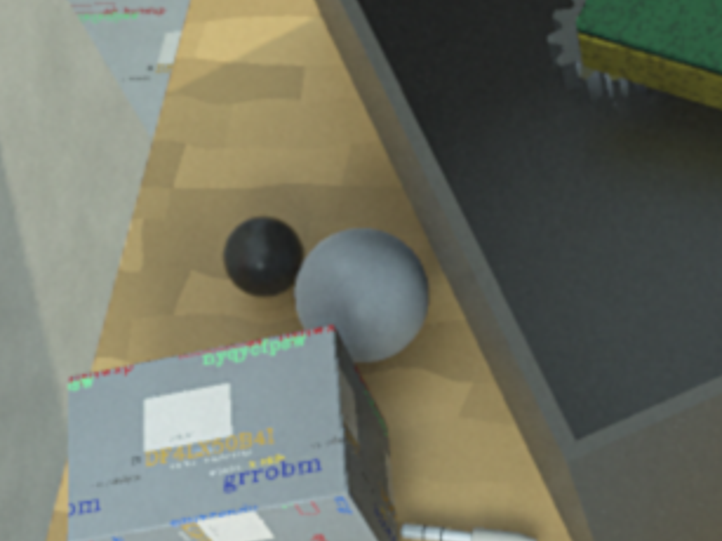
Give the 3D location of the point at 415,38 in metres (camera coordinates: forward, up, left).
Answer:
(0.828, 0.110, -0.026)

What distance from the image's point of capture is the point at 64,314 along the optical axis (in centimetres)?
130.9

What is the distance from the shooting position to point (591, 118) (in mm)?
780

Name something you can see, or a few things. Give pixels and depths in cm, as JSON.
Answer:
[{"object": "plug", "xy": [476, 539], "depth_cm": 68.2}, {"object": "ball", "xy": [264, 257], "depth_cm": 74.8}, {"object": "box", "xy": [231, 476], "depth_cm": 63.2}]

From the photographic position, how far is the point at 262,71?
0.845m

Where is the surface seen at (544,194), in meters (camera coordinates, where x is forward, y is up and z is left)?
(0.766, 0.033, -0.081)

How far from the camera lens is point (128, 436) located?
652mm

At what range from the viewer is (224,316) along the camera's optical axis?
0.778 m

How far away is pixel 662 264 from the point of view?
2.405ft

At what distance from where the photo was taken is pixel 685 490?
1.639 ft

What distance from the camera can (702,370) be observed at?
27.69 inches
